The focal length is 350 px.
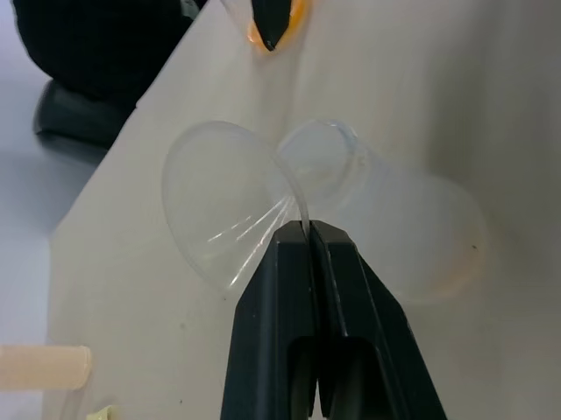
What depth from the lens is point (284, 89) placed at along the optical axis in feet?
1.309

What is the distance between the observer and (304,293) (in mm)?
64

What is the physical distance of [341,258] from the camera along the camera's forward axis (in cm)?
7.0

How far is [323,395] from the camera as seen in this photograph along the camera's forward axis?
0.221ft

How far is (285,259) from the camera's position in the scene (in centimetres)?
6.9

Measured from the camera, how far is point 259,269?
72 mm

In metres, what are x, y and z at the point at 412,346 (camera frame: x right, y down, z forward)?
(0.023, 0.024, 0.060)

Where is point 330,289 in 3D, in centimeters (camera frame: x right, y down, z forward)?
(0.9, 1.4, 6.4)

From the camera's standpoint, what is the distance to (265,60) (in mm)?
451

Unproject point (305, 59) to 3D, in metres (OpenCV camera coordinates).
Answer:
(0.029, -0.176, 0.397)

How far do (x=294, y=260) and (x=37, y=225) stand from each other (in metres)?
0.969

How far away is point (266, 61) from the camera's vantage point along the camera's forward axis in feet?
1.467

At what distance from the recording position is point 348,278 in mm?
66
